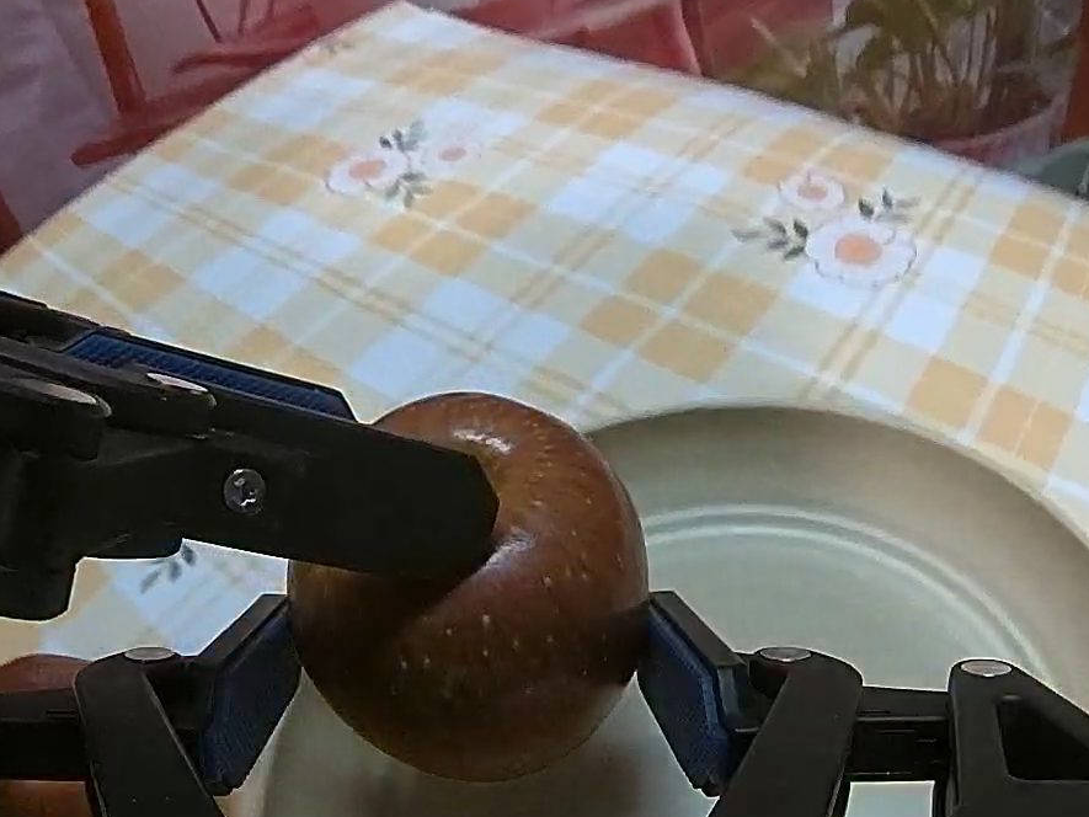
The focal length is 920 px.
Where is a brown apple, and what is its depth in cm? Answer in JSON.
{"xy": [486, 676], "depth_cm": 12.0}
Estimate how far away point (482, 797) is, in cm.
19.1
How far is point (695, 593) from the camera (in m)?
0.212
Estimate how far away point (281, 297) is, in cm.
34.7
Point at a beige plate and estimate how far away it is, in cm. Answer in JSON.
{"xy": [869, 543], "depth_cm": 20.8}
